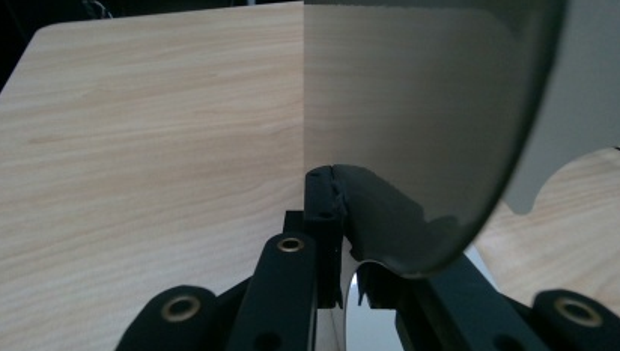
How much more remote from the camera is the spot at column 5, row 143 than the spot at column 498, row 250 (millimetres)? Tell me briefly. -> 53 millimetres more distance.
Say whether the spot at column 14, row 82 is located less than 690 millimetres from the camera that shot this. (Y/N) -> Y.
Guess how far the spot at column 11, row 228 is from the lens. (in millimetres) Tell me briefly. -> Maybe 182 millimetres.
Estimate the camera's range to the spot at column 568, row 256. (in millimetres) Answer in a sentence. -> Its depth is about 177 millimetres.
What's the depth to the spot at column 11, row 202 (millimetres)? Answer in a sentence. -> The depth is 195 millimetres.
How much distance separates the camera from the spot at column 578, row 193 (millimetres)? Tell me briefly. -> Somewhere near 210 millimetres.
